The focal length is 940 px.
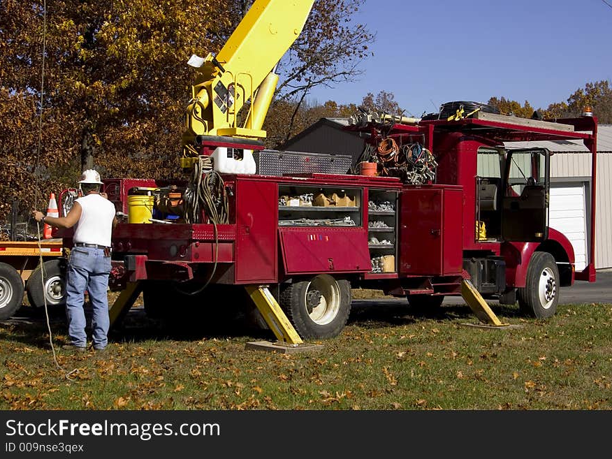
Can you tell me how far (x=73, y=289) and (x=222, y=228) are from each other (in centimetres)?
175

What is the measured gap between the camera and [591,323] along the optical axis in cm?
1385

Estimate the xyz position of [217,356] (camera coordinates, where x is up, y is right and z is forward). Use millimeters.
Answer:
(-1371, -953, 10093)

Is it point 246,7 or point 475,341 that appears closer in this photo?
point 475,341

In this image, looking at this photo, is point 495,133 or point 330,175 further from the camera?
point 495,133

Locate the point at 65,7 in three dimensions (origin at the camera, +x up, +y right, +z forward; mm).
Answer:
(4753, -5149, 20027)

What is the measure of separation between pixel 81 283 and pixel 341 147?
872 inches

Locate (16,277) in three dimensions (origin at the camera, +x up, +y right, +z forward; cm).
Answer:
(-72, -439, 1418)

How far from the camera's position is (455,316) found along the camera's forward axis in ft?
49.9

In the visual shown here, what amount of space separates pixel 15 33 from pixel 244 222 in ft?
33.9

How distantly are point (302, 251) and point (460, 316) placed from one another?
5.03m

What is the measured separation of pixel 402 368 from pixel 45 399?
360 centimetres

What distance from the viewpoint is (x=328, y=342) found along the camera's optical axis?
11242 mm

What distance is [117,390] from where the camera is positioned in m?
8.05

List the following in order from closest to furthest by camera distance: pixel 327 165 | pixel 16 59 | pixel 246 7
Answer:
pixel 327 165 < pixel 16 59 < pixel 246 7

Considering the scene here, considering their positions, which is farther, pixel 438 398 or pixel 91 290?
pixel 91 290

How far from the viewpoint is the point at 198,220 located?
1062cm

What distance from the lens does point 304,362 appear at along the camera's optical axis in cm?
975

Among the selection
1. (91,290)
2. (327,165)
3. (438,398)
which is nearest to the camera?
(438,398)

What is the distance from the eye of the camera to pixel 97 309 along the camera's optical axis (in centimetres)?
1013

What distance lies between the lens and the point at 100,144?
70.4 ft

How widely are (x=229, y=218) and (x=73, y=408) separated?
148 inches
